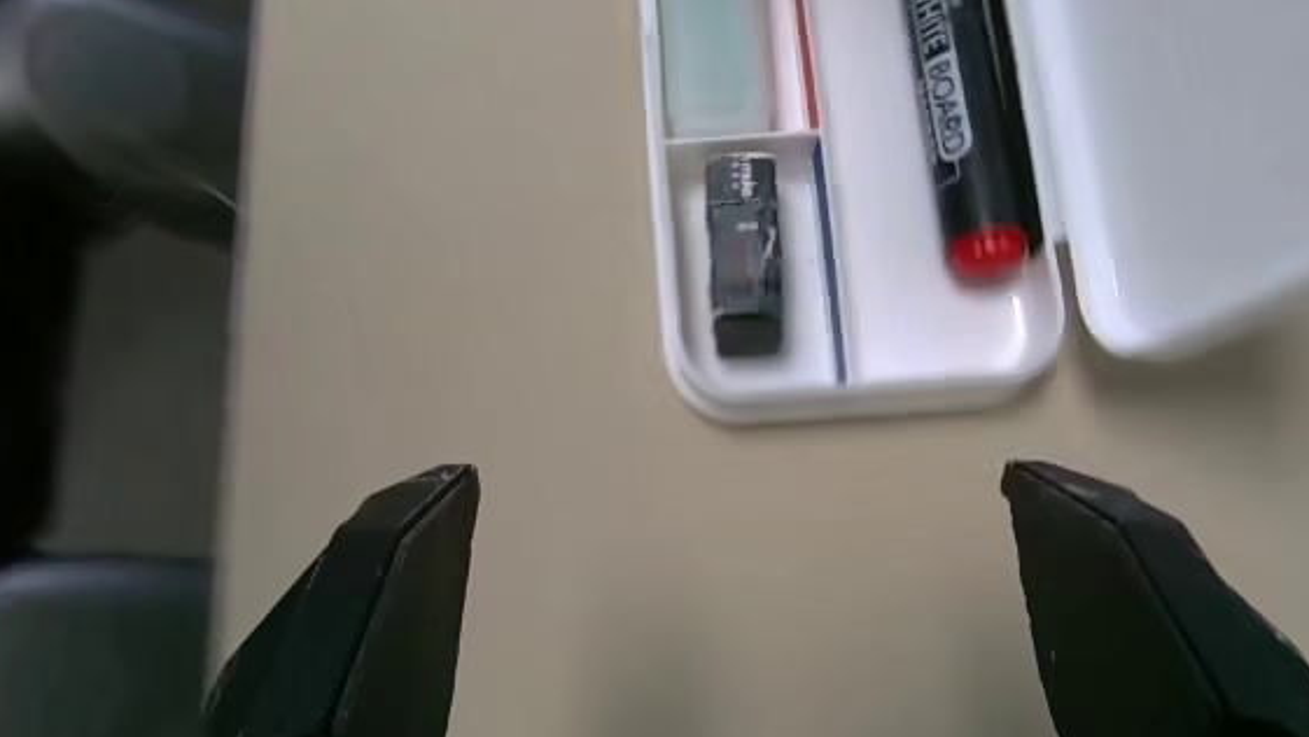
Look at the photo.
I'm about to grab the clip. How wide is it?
1.6 centimeters
